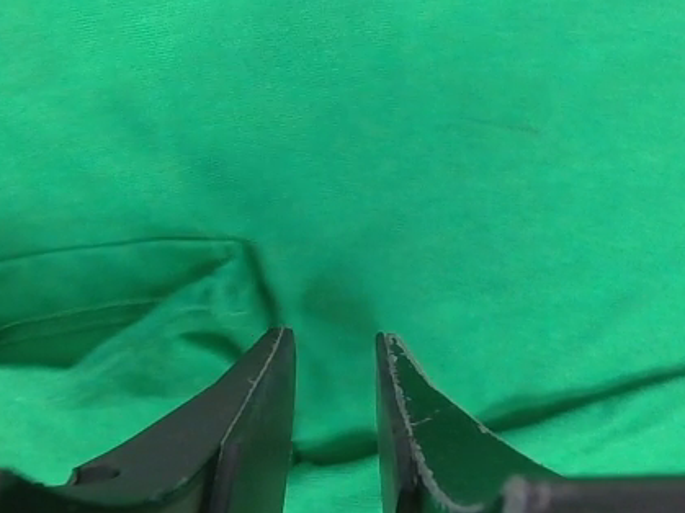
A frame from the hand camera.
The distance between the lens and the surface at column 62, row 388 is 17 cm.
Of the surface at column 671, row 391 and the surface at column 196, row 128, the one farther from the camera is the surface at column 671, row 391.
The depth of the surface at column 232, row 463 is 8 cm.
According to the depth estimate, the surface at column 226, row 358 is 17 cm from the camera.
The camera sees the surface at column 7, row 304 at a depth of 16 cm.
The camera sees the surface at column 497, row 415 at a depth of 18 cm.
